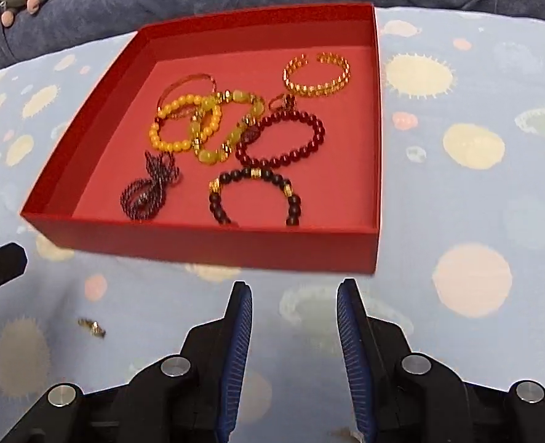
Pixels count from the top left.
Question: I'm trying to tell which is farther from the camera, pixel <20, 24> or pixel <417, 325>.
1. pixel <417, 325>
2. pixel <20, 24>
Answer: 2

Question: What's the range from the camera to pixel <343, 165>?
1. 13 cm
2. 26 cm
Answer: 2

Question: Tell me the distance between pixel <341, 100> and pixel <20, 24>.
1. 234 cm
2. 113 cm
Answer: 2

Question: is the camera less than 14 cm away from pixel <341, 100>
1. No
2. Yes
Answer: 1

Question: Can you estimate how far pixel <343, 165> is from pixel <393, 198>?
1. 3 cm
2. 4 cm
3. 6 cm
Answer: 2

